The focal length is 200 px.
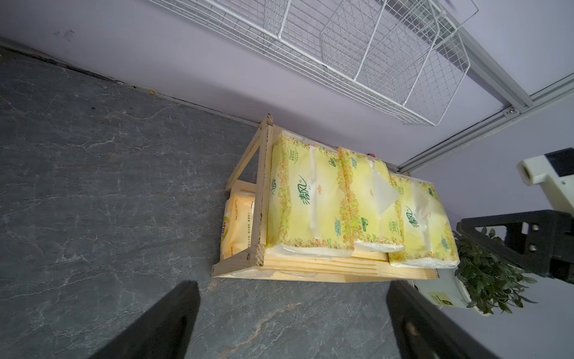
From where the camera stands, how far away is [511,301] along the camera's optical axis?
485mm

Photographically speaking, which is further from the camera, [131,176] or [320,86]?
[320,86]

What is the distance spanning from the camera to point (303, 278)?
42.7 cm

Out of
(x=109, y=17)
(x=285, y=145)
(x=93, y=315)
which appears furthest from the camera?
(x=109, y=17)

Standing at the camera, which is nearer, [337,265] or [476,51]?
[337,265]

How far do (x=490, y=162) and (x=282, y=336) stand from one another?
78.3cm

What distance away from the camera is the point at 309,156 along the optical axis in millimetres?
247

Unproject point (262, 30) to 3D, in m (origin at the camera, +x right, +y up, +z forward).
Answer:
(-0.029, 0.147, 0.216)

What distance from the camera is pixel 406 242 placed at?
274mm

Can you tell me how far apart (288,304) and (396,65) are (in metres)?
0.528

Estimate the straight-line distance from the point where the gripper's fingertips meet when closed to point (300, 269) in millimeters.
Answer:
138

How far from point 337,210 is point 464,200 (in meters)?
0.711

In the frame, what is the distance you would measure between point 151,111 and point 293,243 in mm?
425

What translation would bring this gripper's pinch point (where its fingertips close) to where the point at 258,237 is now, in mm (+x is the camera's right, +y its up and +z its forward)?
(-31, -6, 106)

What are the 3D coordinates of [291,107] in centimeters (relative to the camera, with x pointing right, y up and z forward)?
(0.7, 17.8, 55.0)

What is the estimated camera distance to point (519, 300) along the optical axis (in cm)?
48.1

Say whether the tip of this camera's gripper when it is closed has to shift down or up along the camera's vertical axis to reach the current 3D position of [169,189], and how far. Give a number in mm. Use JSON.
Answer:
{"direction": "up", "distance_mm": 27}

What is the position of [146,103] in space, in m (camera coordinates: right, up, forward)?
(-0.307, 0.146, 0.430)

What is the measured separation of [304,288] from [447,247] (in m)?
0.282

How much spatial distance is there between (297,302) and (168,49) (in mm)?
542

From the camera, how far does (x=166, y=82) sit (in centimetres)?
44.5

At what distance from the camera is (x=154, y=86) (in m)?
0.451

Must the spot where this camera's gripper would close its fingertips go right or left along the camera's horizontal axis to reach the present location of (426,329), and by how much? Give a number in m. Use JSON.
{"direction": "right", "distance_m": 0.046}

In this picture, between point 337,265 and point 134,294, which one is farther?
point 134,294

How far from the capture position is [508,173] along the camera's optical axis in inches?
23.90

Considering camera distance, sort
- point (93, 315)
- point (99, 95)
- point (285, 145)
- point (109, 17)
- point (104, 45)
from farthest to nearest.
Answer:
point (99, 95) → point (104, 45) → point (109, 17) → point (93, 315) → point (285, 145)

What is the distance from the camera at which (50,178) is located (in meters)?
0.313
